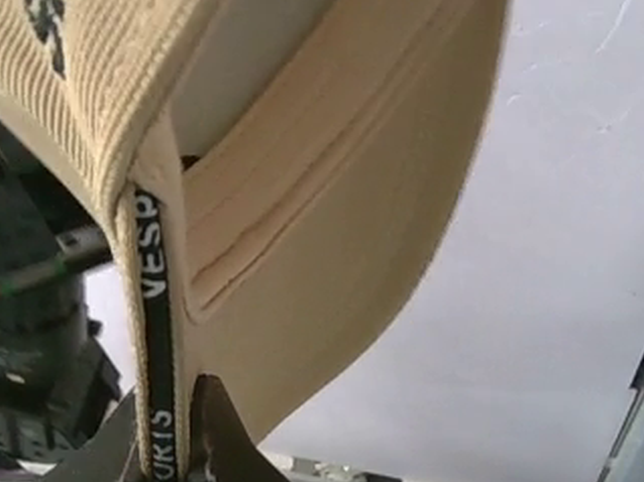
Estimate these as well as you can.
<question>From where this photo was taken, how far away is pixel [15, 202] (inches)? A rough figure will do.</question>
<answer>12 inches.</answer>
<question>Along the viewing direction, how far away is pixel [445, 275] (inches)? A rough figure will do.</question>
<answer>32 inches.</answer>
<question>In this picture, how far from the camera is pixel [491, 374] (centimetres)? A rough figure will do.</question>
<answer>86 centimetres.</answer>
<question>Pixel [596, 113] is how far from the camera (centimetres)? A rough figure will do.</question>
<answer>72 centimetres.</answer>
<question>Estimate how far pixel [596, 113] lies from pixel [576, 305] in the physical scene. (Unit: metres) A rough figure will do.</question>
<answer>0.20 metres.</answer>
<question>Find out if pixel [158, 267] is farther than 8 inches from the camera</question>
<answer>No.</answer>
